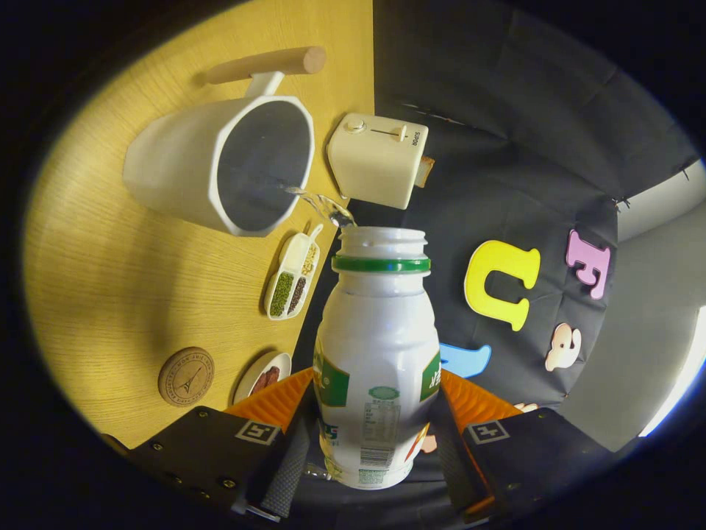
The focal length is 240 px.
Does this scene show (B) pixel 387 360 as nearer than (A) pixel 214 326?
Yes

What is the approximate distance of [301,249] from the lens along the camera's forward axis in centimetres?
40.2

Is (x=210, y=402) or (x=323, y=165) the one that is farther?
(x=323, y=165)

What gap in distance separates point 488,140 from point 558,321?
0.81 metres

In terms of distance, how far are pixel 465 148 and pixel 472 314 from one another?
0.66 m

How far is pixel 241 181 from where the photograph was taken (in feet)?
0.41

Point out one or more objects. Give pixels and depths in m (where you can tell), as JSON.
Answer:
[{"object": "coaster", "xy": [186, 376], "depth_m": 0.180}, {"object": "cup", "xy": [223, 165]}, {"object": "thin clear stream", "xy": [320, 205]}, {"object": "bottle", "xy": [378, 353], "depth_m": 0.081}, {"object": "toaster", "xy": [378, 158], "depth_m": 0.336}, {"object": "small plate", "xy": [265, 375]}]

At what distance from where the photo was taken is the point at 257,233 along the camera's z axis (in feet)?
0.37

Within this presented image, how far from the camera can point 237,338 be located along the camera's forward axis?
0.29m

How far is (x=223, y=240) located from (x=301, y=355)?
59.4 cm

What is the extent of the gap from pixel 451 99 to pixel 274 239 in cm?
72.6

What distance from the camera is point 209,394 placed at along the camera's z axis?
0.731 feet

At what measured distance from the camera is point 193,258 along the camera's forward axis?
18.8 cm

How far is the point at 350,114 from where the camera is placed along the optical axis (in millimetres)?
339

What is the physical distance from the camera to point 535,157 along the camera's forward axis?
645mm

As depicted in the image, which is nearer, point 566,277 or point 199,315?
point 199,315

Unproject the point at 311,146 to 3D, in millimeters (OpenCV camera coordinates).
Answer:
(-26, -78, 123)

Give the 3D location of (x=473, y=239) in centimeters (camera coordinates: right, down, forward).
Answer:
(37.4, -9.5, 68.1)
